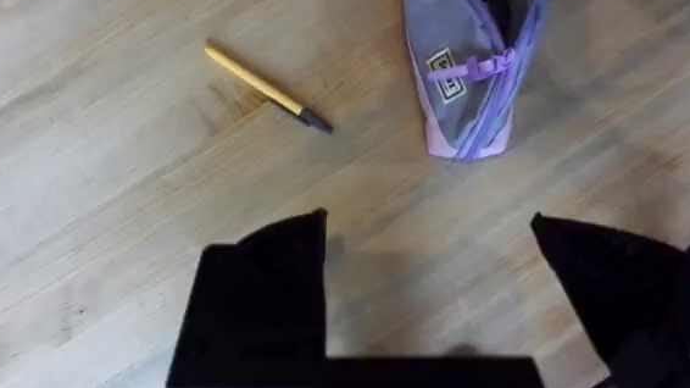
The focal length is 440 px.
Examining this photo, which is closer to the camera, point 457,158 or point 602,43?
point 457,158

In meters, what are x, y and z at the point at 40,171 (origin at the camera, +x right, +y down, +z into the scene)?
(-0.285, -0.021, 0.406)

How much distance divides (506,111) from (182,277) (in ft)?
1.00

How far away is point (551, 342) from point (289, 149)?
28.3 centimetres

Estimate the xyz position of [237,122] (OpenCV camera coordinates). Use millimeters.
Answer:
(-101, -67, 415)

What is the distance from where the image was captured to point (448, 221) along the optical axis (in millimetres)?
398

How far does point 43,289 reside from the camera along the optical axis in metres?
0.39

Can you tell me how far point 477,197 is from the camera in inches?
15.82

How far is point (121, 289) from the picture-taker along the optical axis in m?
0.39

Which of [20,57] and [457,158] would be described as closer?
[457,158]

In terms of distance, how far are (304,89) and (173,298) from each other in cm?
22.4

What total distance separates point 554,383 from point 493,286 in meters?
0.09

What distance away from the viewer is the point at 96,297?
0.39 meters

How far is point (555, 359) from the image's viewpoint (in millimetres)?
378

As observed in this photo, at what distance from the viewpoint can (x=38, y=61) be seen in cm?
42.8

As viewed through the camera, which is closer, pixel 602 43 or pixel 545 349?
pixel 545 349

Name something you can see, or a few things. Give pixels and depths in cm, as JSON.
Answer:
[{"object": "bag", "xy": [467, 79], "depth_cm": 35.4}]

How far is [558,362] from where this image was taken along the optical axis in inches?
14.86
